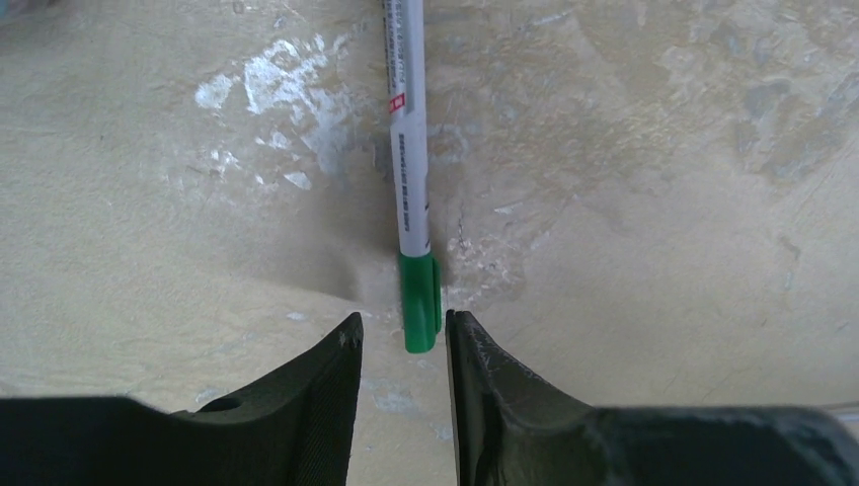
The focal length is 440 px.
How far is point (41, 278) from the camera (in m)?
0.137
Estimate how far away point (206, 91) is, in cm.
11.8
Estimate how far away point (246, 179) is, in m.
0.131
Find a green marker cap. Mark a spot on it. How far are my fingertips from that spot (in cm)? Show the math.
Where the fingertips would meet: pixel (413, 321), depth ≈ 14.8 cm
Green marker cap: pixel (418, 267), depth ≈ 14.4 cm
Ahead = object depth - fingertip depth = 14.4 - 14.8 = -0.4 cm
Right of the fingertips ≈ 0.2 cm
Down from the fingertips ≈ -1.8 cm
Distance = √(ahead² + right² + down²) = √((-0.4)² + 0.2² + (-1.8)²) = 1.9 cm
